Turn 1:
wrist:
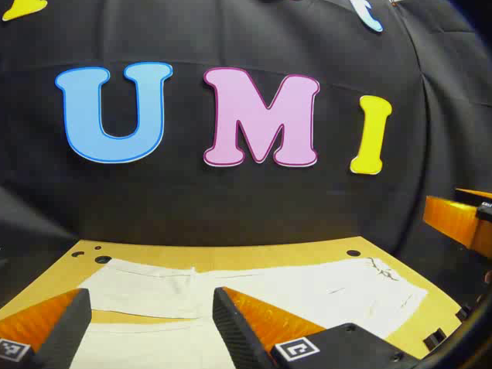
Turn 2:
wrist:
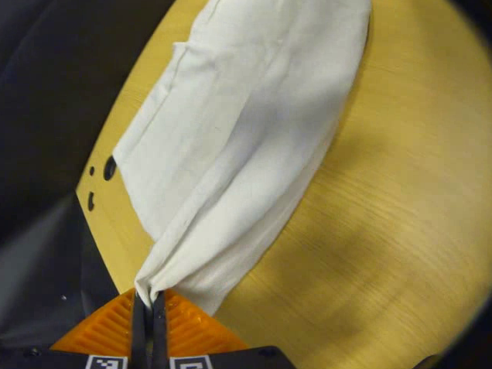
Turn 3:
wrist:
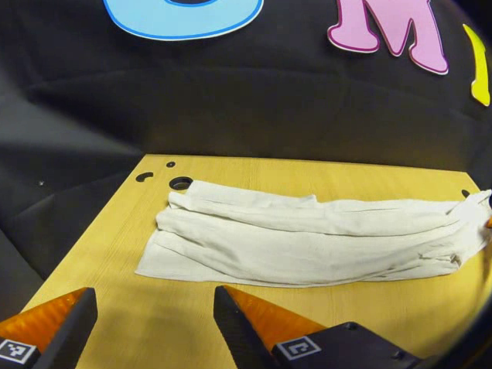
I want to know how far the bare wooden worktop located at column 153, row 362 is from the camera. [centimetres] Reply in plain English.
The bare wooden worktop located at column 153, row 362 sits 20.5 centimetres from the camera.

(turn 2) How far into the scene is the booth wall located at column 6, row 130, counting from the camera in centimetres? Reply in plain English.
From where the picture was taken, the booth wall located at column 6, row 130 is about 27.0 centimetres away.

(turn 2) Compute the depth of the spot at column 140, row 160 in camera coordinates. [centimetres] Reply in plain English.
The camera is separated from the spot at column 140, row 160 by 35.9 centimetres.

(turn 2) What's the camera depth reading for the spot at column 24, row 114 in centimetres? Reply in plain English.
The distance between the lens and the spot at column 24, row 114 is 29.0 centimetres.

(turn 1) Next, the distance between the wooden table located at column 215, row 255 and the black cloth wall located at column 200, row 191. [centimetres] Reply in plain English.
A straight line from the wooden table located at column 215, row 255 to the black cloth wall located at column 200, row 191 would be 23.8 centimetres long.

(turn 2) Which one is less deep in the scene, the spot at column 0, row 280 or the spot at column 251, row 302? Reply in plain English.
Of the spot at column 251, row 302 and the spot at column 0, row 280, the one nearer the lens is the spot at column 251, row 302.

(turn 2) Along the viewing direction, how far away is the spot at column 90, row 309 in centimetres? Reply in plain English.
The spot at column 90, row 309 sits 44.7 centimetres from the camera.

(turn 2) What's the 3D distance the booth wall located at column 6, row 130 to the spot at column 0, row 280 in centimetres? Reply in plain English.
The estimated distance from the spot at column 0, row 280 to the booth wall located at column 6, row 130 is 38.0 centimetres.

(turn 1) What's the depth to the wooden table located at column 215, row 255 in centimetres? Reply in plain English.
In camera coordinates, the wooden table located at column 215, row 255 has a depth of 75.0 centimetres.

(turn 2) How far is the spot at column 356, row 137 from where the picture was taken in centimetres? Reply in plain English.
The photo places the spot at column 356, row 137 at a depth of 19.7 centimetres.

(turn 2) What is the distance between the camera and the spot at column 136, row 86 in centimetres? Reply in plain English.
The range from the camera to the spot at column 136, row 86 is 43.4 centimetres.

